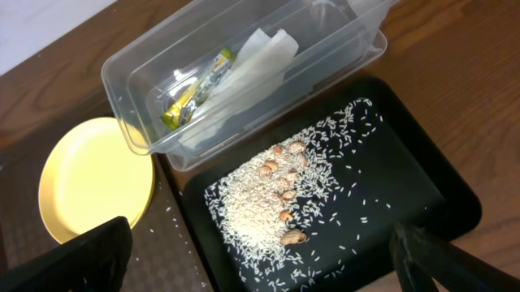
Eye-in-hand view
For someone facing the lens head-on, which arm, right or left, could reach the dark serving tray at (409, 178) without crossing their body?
left
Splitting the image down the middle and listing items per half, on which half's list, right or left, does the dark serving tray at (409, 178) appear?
right
